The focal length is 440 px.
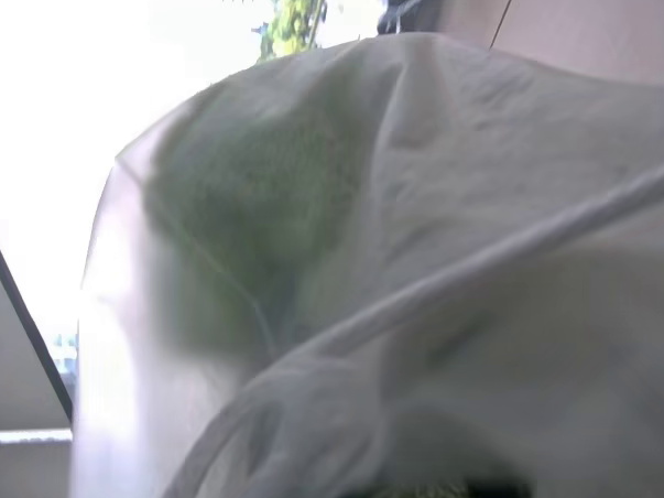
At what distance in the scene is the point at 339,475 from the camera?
0.359 ft

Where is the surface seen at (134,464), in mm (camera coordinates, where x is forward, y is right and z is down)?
(99, -46, 50)

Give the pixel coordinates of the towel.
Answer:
(265, 201)

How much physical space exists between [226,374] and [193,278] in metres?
0.039

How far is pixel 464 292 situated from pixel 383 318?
2.8 centimetres

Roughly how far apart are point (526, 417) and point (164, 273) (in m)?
0.132

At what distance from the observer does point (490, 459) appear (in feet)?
0.389

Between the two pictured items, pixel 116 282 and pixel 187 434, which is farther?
pixel 116 282

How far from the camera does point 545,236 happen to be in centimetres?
14.9

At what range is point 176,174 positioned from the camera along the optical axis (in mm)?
175

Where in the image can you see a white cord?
(503,255)

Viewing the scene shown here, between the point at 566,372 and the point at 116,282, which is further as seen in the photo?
the point at 116,282

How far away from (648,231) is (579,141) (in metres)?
0.048

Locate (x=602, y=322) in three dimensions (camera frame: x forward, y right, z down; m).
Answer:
(0.138, 0.085, 0.023)

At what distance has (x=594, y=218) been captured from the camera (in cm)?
15.2

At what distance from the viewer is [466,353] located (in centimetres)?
13.3

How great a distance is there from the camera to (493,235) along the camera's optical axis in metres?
0.152

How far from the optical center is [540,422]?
0.123m
